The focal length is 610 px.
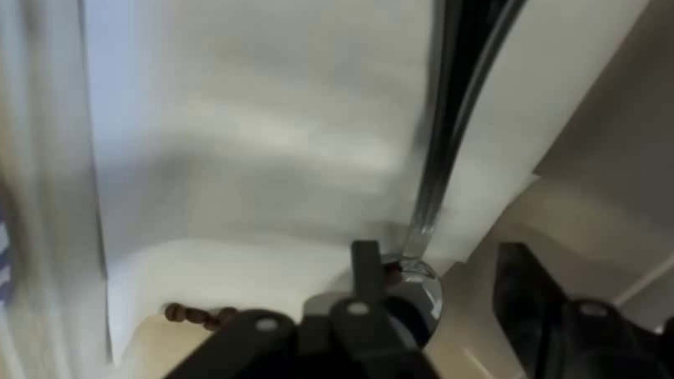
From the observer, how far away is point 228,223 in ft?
0.625

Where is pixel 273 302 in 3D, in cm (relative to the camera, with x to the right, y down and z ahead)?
(-2.5, 4.4, 23.3)

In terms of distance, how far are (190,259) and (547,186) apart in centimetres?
11.7

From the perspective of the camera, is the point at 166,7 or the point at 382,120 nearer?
the point at 166,7

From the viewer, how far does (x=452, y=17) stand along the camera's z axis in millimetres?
132

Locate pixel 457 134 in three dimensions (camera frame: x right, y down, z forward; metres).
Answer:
(0.030, -0.014, 0.153)

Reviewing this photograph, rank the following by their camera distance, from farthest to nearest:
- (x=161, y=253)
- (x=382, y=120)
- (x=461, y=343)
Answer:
1. (x=461, y=343)
2. (x=161, y=253)
3. (x=382, y=120)

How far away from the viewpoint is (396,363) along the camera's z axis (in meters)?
0.099

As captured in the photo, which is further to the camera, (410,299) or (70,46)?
(410,299)

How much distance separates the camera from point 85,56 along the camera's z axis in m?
0.107

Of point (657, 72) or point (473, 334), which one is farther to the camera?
point (473, 334)

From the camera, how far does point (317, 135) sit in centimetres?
16.1

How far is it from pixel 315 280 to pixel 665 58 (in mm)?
129

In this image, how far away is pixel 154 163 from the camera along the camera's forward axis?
167 millimetres

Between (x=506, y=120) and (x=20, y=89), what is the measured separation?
0.112 m

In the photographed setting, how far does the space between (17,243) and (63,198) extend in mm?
17

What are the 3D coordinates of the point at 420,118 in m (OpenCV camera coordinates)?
(0.021, -0.018, 0.158)

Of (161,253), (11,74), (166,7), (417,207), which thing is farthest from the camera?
(161,253)

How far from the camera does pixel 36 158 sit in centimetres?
11.4

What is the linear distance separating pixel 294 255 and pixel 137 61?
9.0 cm

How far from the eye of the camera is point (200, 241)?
0.199 meters

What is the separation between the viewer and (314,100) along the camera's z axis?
0.152 metres

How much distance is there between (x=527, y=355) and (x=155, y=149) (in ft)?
0.356
